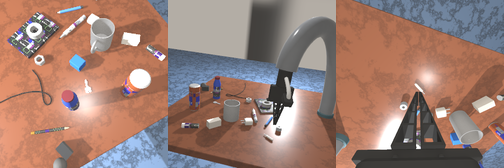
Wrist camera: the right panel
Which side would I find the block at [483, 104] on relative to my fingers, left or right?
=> right
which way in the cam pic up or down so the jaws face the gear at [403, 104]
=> down
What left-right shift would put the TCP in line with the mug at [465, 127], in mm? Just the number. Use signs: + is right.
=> 153
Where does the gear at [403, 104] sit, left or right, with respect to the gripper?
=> left
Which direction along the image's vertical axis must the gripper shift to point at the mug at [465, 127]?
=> down
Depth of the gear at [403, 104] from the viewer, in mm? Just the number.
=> 250
